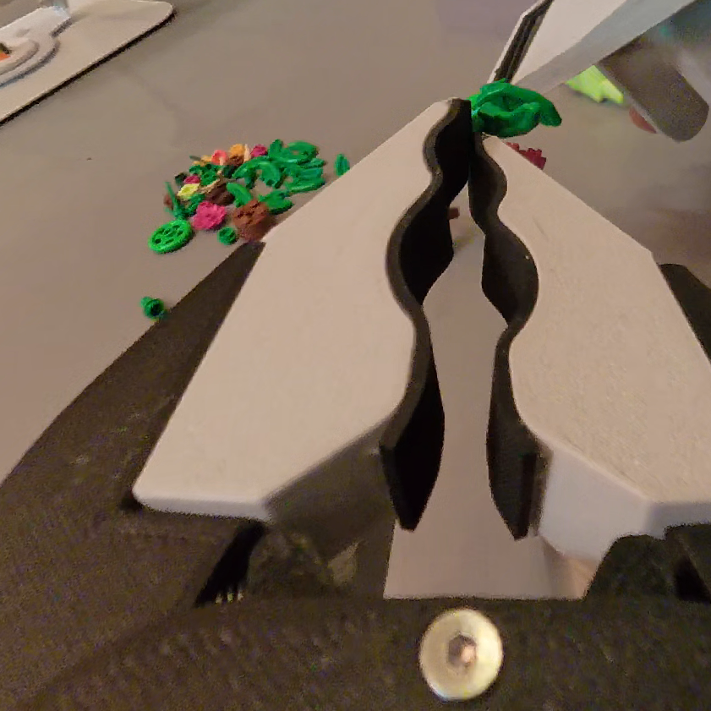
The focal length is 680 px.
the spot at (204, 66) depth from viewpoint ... 16.9 in
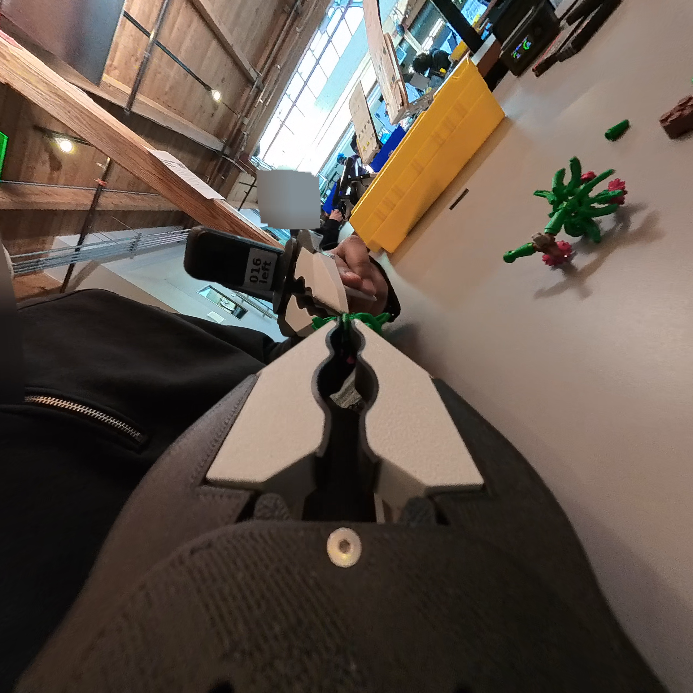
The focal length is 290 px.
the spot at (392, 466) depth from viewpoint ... 2.7 in
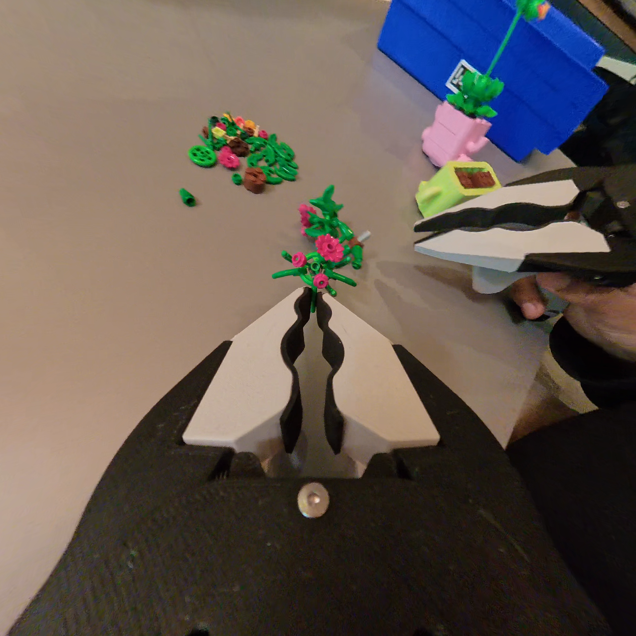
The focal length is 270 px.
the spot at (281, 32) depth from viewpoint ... 12.1 in
